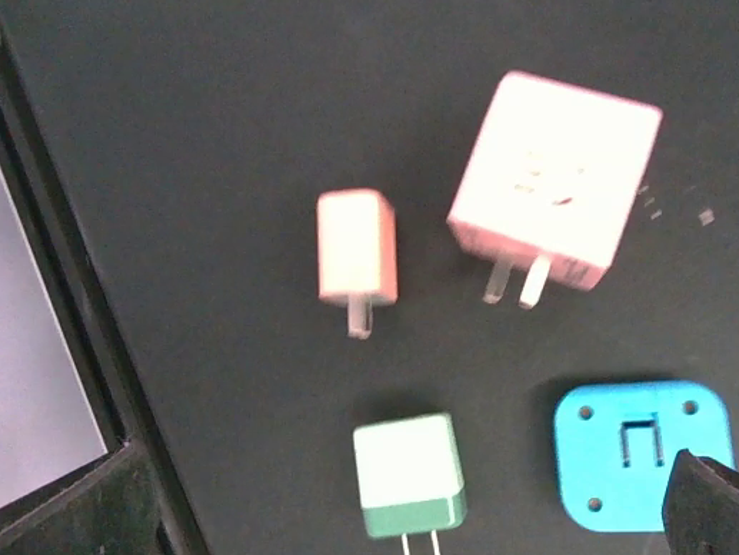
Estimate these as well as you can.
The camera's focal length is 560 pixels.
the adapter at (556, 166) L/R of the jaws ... Right
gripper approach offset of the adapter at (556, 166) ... 13 cm
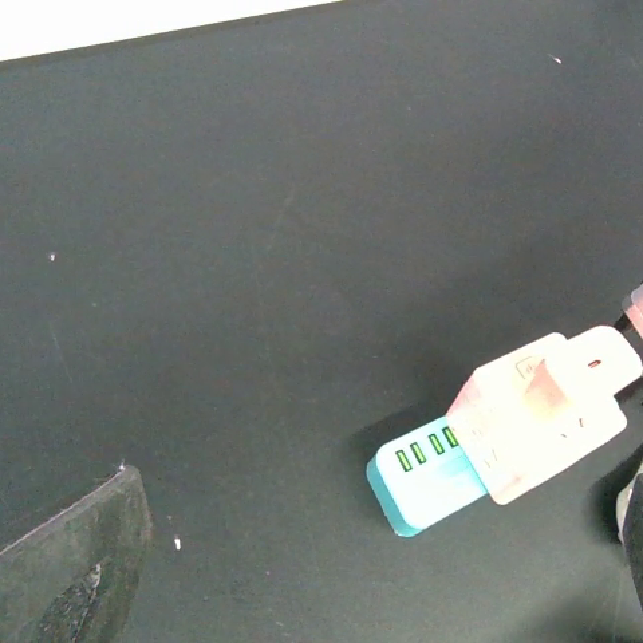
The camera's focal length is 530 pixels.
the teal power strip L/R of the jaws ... Right
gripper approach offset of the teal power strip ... 15 cm
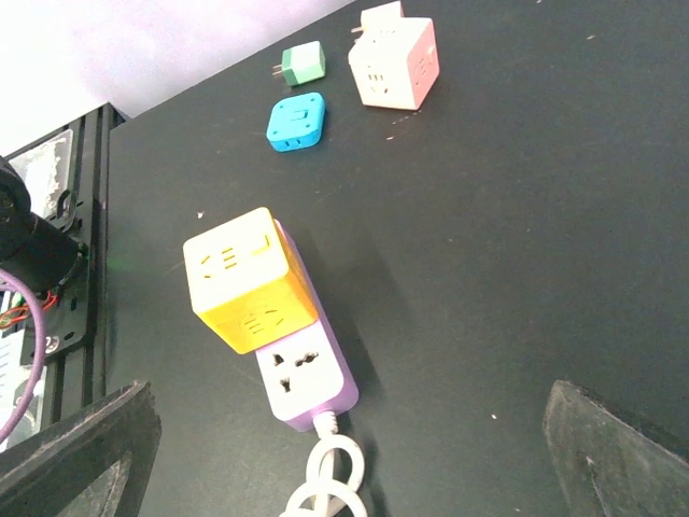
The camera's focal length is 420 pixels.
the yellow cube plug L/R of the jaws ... Left
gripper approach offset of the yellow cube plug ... 14 cm
